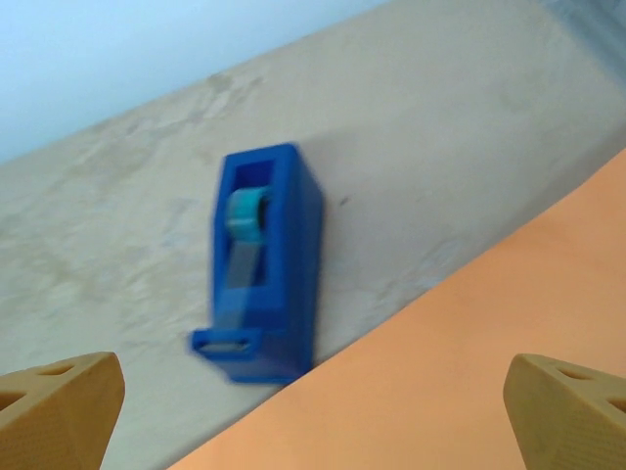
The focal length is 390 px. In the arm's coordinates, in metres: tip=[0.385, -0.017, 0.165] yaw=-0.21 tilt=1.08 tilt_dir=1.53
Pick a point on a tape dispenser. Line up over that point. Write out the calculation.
Tape dispenser: pixel (264, 264)
Spot straight below the gripper: (395, 437)
Gap right in the image ≈ -0.064 m
Gap up in the image ≈ 0.092 m
Image right, in the arm's axes = (cos(yaw), sin(yaw)) = (cos(-0.21), sin(-0.21)) = (0.978, -0.208)
Image up, in the arm's axes = (-sin(yaw), cos(yaw)) = (0.208, 0.978)
Move = gap right · image right + gap up · image up = -0.064 · (0.978, -0.208) + 0.092 · (0.208, 0.978) = (-0.043, 0.103) m
Target = tip + move = (0.385, -0.017) + (-0.043, 0.103) = (0.342, 0.086) m
Length of the move = √((-0.043)² + 0.103²) = 0.112 m
Already lined up (within 0.02 m)? 0.112 ≥ 0.02, so no
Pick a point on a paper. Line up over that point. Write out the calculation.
Paper: pixel (469, 382)
Spot straight below the gripper: (395, 437)
Gap right in the image ≈ 0.045 m
Gap up in the image ≈ 0.027 m
Image right, in the arm's axes = (cos(yaw), sin(yaw)) = (cos(-0.21), sin(-0.21)) = (0.978, -0.208)
Image up, in the arm's axes = (-sin(yaw), cos(yaw)) = (0.208, 0.978)
Move = gap right · image right + gap up · image up = 0.045 · (0.978, -0.208) + 0.027 · (0.208, 0.978) = (0.050, 0.017) m
Target = tip + move = (0.385, -0.017) + (0.050, 0.017) = (0.435, 0.000) m
Length of the move = √(0.050² + 0.017²) = 0.053 m
Already lined up (within 0.02 m)? 0.053 ≥ 0.02, so no
